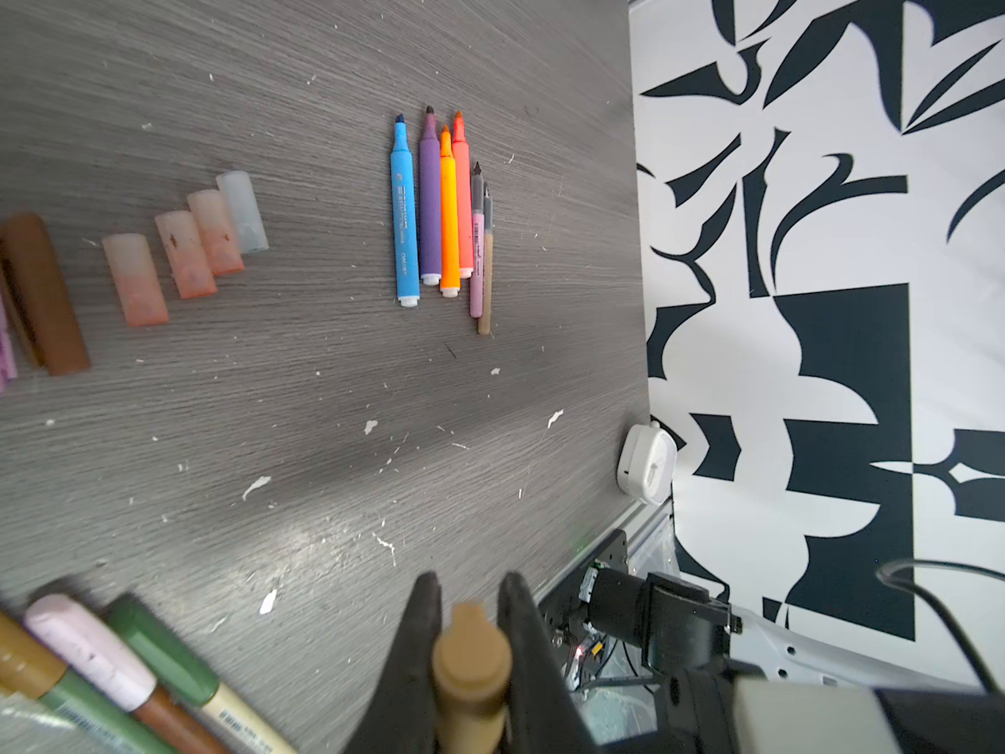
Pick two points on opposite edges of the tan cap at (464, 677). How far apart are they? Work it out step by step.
Physical span ~ 1.2 cm
Edges: (432, 677), (509, 677)
Span in the image = 509 - 432 = 77 px
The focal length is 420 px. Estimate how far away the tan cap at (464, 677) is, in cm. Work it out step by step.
Depth = focal length * physical span / span in the image = 420 * 1.2 / 77 = 6.5 cm
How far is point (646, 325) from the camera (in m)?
0.719
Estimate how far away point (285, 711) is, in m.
0.236
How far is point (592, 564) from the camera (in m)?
0.484
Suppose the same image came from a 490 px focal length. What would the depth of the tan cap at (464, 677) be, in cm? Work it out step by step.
Depth = focal length * physical span / span in the image = 490 * 1.2 / 77 = 7.6 cm
